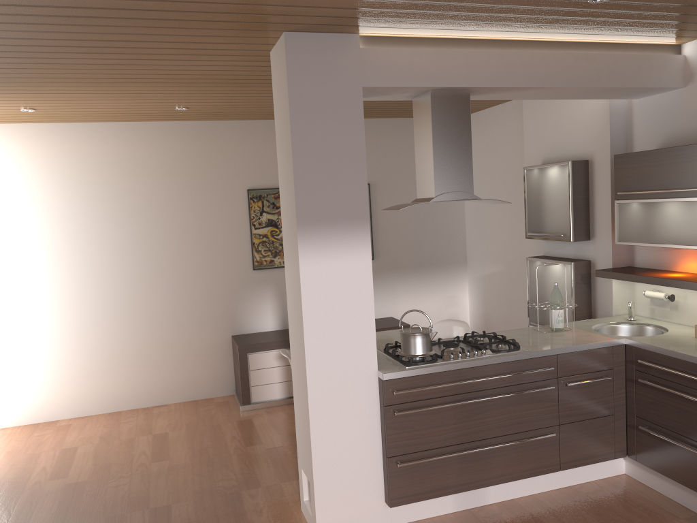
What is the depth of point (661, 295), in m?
4.038
